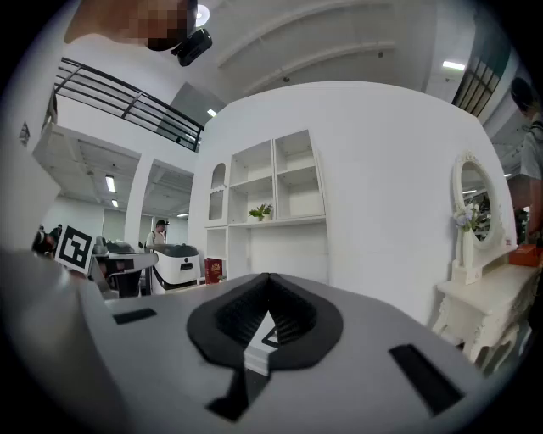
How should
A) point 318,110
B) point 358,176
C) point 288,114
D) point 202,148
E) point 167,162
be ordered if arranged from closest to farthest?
1. point 358,176
2. point 318,110
3. point 288,114
4. point 167,162
5. point 202,148

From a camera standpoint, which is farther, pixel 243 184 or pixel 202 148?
pixel 202 148

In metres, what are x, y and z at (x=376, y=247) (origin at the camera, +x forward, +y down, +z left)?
(0.667, 0.209, -0.663)

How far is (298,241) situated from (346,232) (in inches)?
13.97

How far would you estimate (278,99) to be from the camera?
132.1 cm

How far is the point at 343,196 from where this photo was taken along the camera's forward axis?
0.83 metres

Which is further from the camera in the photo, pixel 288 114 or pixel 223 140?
pixel 223 140

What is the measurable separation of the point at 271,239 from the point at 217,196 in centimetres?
59.1

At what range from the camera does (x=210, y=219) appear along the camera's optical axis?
1037mm

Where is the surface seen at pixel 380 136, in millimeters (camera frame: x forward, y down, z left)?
(718, -603, -840)

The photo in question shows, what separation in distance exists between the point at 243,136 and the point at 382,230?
1772mm

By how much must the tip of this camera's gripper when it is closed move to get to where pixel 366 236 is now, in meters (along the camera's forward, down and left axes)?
(0.602, 0.094, -0.621)

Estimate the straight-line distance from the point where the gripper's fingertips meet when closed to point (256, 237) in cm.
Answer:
106.6

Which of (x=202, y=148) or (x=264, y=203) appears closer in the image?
(x=264, y=203)

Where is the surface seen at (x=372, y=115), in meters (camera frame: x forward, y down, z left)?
(0.754, -0.833, -0.849)

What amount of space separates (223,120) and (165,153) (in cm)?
116.8

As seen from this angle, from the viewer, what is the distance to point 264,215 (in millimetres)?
965

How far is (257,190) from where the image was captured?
1.09 m

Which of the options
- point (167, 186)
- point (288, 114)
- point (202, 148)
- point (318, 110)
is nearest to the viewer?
point (318, 110)

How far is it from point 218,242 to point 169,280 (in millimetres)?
710

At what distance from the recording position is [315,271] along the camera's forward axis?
854mm

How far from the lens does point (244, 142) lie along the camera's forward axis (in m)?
1.46

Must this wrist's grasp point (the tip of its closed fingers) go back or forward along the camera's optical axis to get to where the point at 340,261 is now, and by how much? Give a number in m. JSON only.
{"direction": "forward", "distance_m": 0.658}

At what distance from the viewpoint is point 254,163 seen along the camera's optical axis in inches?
47.07

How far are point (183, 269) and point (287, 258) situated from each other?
114.3cm

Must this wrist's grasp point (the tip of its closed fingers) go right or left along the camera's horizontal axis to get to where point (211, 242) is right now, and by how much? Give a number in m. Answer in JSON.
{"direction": "left", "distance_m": 0.524}

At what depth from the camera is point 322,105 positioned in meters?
1.00
